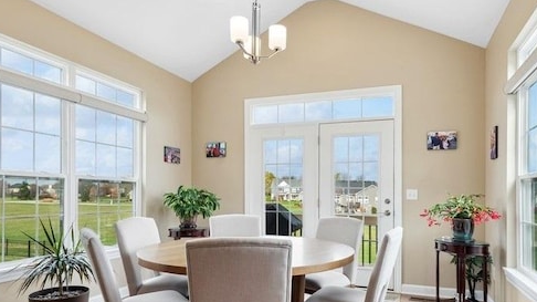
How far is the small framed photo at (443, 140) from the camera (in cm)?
393.8
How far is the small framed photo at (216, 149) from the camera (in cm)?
486.7
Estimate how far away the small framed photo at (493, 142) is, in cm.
338.1
